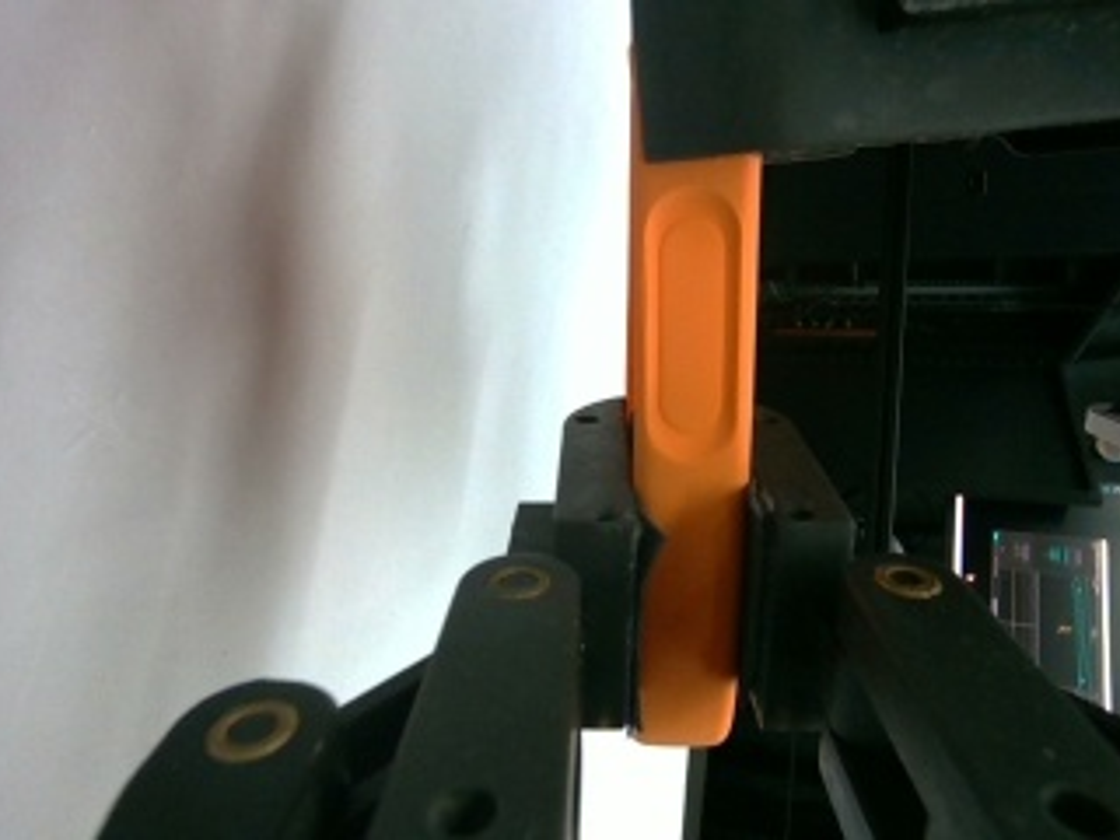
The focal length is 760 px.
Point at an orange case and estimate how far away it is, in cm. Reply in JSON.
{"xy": [694, 201], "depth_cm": 7.2}
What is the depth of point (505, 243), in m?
0.211
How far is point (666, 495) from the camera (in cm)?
8.2
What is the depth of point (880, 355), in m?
1.195
